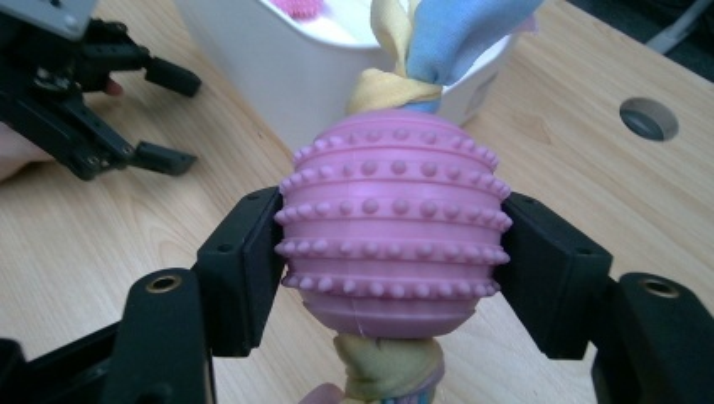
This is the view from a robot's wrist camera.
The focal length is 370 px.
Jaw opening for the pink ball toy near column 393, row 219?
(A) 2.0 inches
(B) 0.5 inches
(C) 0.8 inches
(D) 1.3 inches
A
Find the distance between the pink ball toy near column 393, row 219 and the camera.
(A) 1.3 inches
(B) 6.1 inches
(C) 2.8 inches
C
